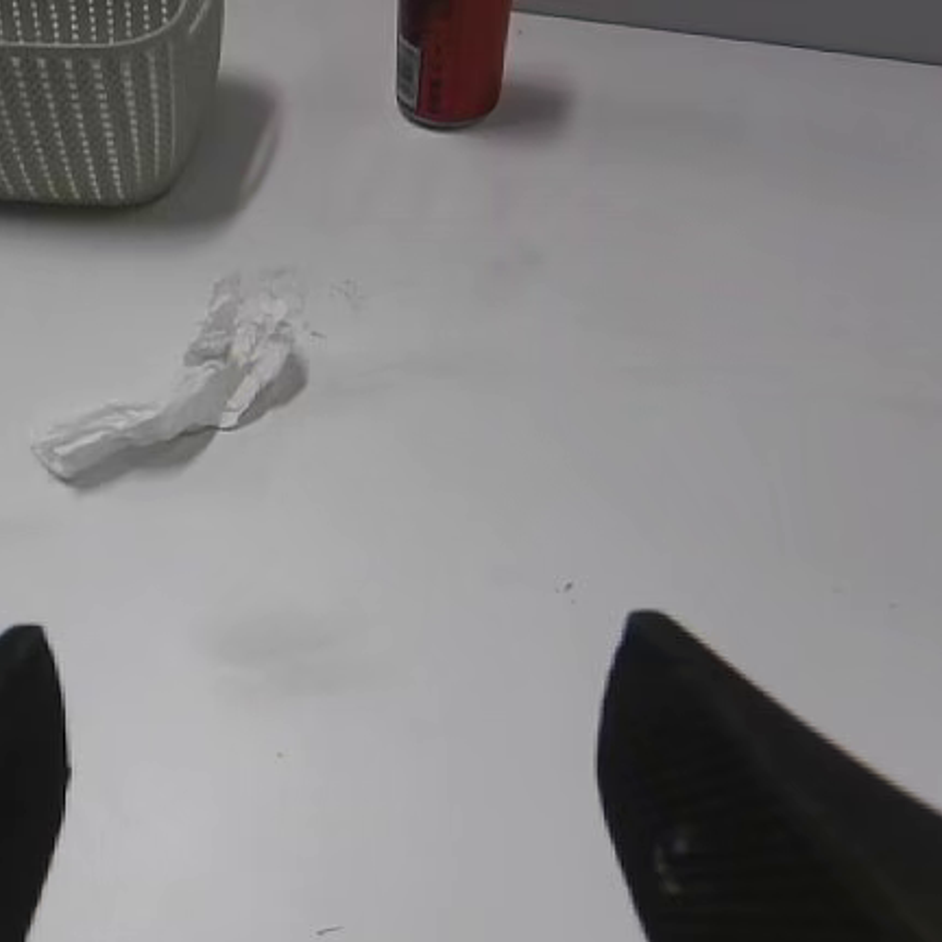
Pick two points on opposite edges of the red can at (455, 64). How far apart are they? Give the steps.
Real span ~ 5.3 cm
Opposite edges: (397, 64), (502, 64)
Span in the image = 502 - 397 = 105 px
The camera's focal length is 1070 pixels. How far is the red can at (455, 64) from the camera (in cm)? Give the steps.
Depth = focal length * real span / span in the image = 1070 * 5.3 / 105 = 54.0 cm
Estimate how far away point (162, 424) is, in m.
0.413
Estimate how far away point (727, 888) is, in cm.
9.0
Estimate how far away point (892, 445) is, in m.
0.426
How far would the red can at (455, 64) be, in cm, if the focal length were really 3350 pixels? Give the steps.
Depth = focal length * real span / span in the image = 3350 * 5.3 / 105 = 169.1 cm
